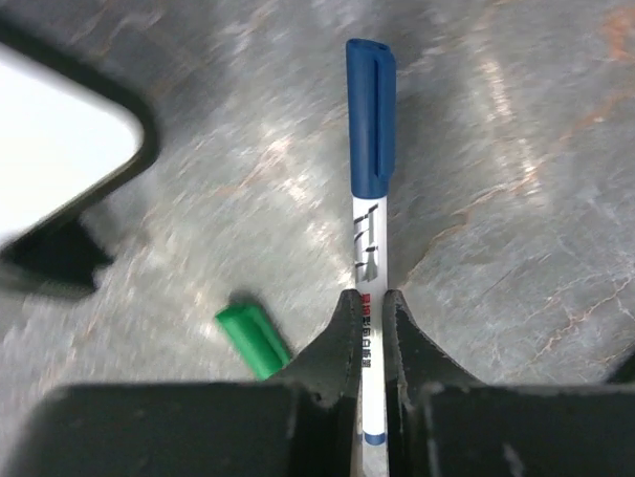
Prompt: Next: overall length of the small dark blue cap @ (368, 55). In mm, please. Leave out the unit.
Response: 40

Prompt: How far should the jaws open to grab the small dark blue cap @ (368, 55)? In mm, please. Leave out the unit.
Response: 12

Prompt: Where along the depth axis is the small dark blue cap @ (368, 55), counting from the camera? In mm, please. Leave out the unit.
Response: 111

